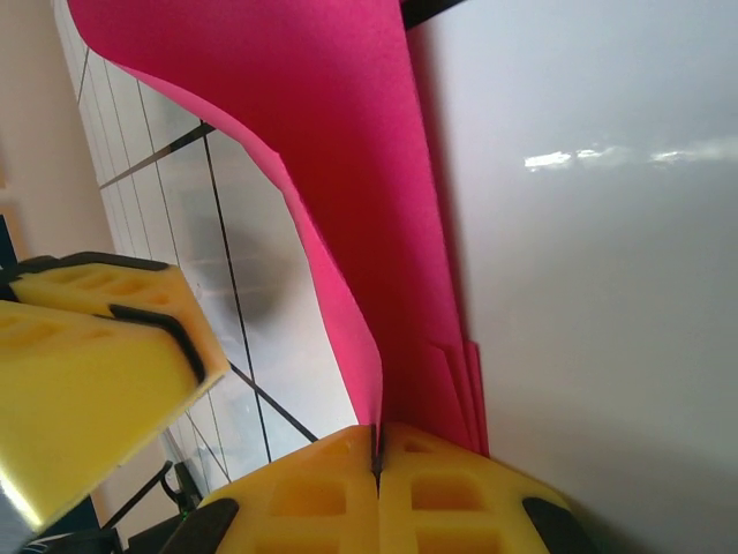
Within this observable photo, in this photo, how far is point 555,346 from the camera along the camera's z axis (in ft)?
0.20

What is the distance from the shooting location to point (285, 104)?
8.4 centimetres

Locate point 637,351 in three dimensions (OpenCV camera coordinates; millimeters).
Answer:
(30, 8, 51)

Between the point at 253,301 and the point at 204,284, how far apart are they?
0.07 m

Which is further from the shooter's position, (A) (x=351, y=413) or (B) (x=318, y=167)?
(A) (x=351, y=413)

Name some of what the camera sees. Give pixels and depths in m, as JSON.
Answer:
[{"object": "paper", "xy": [346, 150], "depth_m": 0.077}]

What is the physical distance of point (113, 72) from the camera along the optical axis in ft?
0.94

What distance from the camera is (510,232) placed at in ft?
0.20

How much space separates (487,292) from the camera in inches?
2.65

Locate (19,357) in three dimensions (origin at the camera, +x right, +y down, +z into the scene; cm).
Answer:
(-6.2, 1.3, 8.0)

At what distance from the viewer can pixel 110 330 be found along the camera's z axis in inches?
3.50

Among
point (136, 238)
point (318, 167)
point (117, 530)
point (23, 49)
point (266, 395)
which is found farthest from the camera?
point (23, 49)

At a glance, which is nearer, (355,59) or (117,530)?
(355,59)

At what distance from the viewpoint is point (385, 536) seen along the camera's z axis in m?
0.06

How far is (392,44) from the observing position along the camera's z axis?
64 mm

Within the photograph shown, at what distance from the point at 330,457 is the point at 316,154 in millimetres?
53

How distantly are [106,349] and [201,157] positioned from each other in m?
0.11

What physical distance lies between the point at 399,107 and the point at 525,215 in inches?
0.94
